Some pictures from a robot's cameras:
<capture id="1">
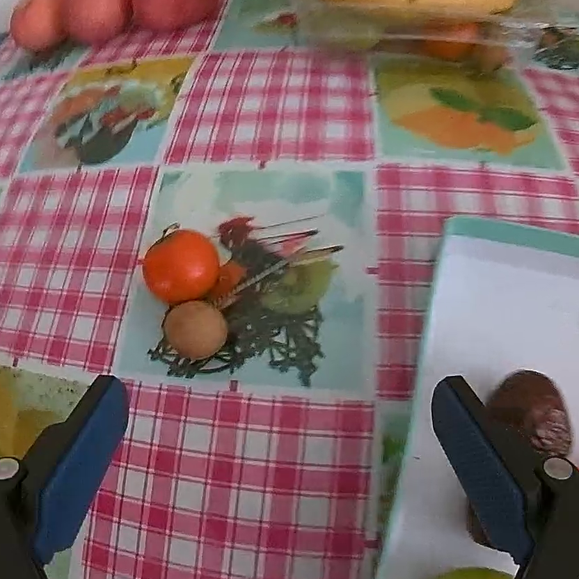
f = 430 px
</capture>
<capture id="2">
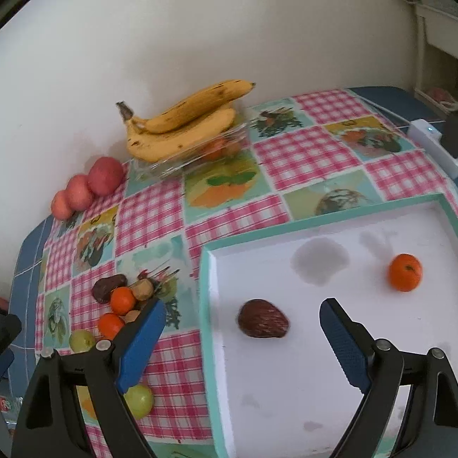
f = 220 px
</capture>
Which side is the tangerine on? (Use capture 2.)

Right

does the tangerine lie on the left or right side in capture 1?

Left

